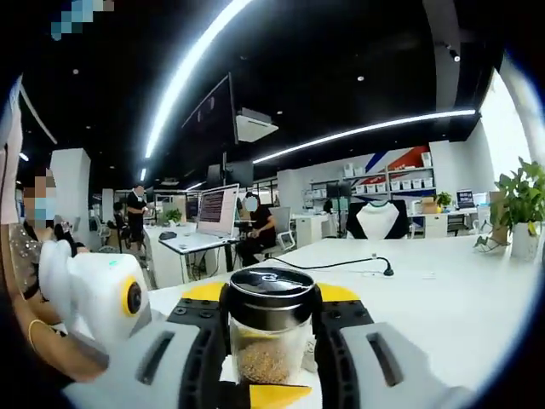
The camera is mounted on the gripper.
### Who's farther from the camera here, the seasoning bottle seen at [271, 328] or the point at [385, 100]?
The point at [385, 100]

### Who's farther from the camera here, the point at [157, 216] or the point at [343, 145]?
The point at [343, 145]

### Who's farther from the camera here, the point at [338, 89] or the point at [215, 108]?
The point at [338, 89]

